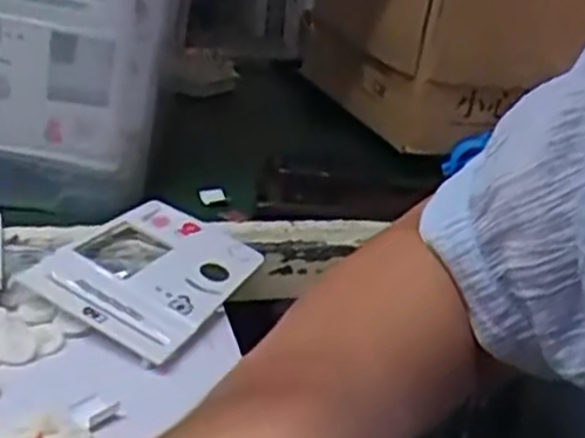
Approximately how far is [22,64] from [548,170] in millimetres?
444

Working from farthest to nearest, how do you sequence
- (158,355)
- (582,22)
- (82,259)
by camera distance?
(582,22), (82,259), (158,355)

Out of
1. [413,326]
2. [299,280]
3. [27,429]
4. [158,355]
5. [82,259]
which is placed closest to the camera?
[413,326]

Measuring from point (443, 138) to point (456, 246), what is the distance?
451mm

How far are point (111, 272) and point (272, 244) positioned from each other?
5.02 inches

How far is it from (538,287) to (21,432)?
266 millimetres

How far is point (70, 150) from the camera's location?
0.669m

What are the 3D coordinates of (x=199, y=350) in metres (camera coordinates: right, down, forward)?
(-0.057, 0.081, 0.519)

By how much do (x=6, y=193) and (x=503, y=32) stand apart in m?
0.461

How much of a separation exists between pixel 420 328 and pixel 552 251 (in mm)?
63

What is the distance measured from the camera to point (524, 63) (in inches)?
31.37

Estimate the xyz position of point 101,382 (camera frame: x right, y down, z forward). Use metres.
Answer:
(-0.108, 0.093, 0.477)

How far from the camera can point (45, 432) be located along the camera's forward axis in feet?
1.417

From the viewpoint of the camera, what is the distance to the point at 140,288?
1.782ft

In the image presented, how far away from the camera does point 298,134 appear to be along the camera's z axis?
3.103ft

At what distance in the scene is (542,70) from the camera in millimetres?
808

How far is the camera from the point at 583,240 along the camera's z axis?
0.978 ft

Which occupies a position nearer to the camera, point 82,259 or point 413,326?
point 413,326

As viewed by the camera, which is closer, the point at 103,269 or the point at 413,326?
the point at 413,326

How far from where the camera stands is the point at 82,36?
0.619m

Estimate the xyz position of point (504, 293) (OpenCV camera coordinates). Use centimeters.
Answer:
(8.9, 3.1, 35.5)

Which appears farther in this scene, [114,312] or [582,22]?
[582,22]

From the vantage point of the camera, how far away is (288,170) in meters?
0.774
